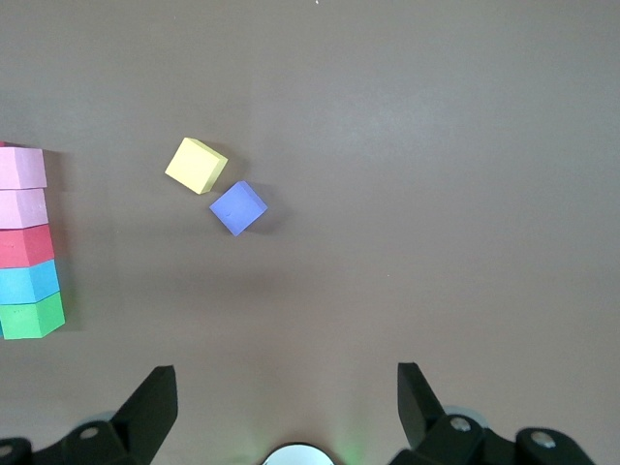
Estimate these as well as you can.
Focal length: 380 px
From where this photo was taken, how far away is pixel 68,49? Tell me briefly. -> The z-distance from the camera to pixel 68,49 is 58.3 cm.
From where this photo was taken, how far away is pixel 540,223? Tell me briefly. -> The z-distance from the camera to pixel 540,223 is 63.1 cm.
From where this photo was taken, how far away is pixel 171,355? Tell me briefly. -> The z-distance from the camera to pixel 171,355 is 67.8 cm.
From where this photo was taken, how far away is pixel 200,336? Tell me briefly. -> The z-distance from the camera to pixel 200,336 is 67.1 cm.
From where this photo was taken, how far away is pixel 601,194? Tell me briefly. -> The z-distance from the camera to pixel 601,194 is 62.1 cm.
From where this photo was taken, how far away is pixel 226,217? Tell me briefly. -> The z-distance from the camera to pixel 226,217 is 57.1 cm.
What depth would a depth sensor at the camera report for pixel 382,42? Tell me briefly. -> In this image, the depth of pixel 382,42 is roughly 58.0 cm.
